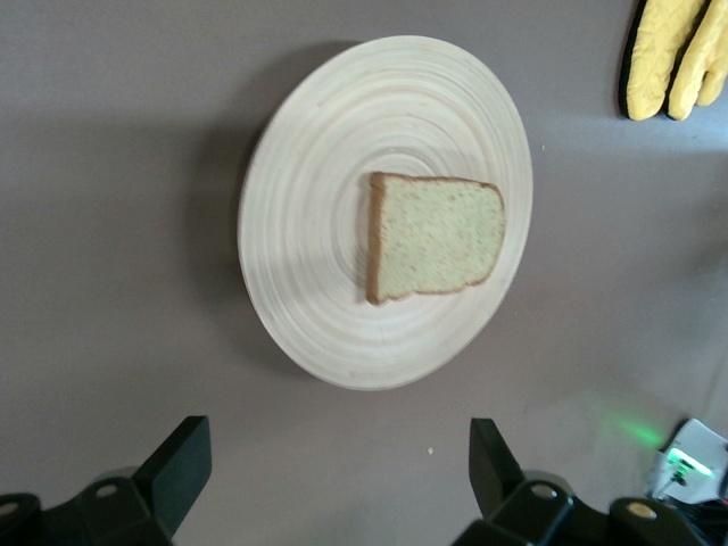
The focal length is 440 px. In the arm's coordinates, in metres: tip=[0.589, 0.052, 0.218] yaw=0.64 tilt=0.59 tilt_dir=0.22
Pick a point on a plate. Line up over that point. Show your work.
Plate: at (407, 105)
Going straight down, the gripper lands at: (205, 283)
Error right in the image ≈ 0.179 m
Error up in the image ≈ 0.133 m
Image right, in the arm's axes = (cos(yaw), sin(yaw)) = (cos(0.64), sin(0.64)) = (0.802, 0.597)
Image up, in the arm's axes = (-sin(yaw), cos(yaw)) = (-0.597, 0.802)
Move = error right × image right + error up × image up = 0.179 × (0.802, 0.597) + 0.133 × (-0.597, 0.802) = (0.064, 0.214) m
Target = tip + move = (0.589, 0.052) + (0.064, 0.214) = (0.653, 0.266) m
Length of the move = √(0.064² + 0.214²) = 0.223 m
Already lined up (within 0.02 m)? 0.223 ≥ 0.02, so no
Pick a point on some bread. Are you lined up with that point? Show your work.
Bread: at (436, 228)
Going straight down, the gripper lands at: (205, 283)
Error right in the image ≈ 0.206 m
Error up in the image ≈ 0.025 m
Image right, in the arm's axes = (cos(yaw), sin(yaw)) = (cos(0.64), sin(0.64)) = (0.802, 0.597)
Image up, in the arm's axes = (-sin(yaw), cos(yaw)) = (-0.597, 0.802)
Move = error right × image right + error up × image up = 0.206 × (0.802, 0.597) + 0.025 × (-0.597, 0.802) = (0.150, 0.143) m
Target = tip + move = (0.589, 0.052) + (0.150, 0.143) = (0.739, 0.195) m
Length of the move = √(0.150² + 0.143²) = 0.207 m
Lined up (within 0.02 m)? 0.207 ≥ 0.02, so no
